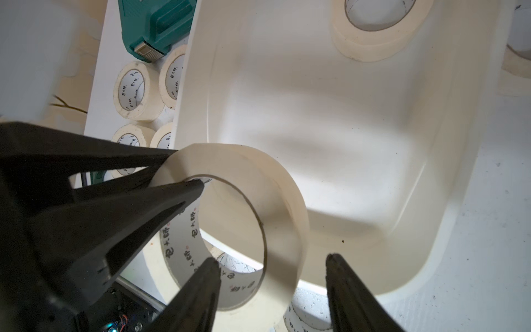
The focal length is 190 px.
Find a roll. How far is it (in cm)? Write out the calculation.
Location: (137, 111)
Opposite edges: (131, 62), (142, 121)
Apparent span = sqrt((142 - 131)^2 + (121 - 62)^2) = 60 px
True span ≈ 11.6 cm
Distance from the camera = focal length * true span / apparent span = 190 * 11.6 / 60 = 36.7 cm
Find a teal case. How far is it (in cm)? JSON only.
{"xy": [155, 21], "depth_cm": 35.1}
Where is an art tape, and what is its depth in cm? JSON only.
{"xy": [174, 65], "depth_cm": 34.6}
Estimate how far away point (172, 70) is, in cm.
34.5
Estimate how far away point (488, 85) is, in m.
0.15
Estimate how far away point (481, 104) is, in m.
0.15
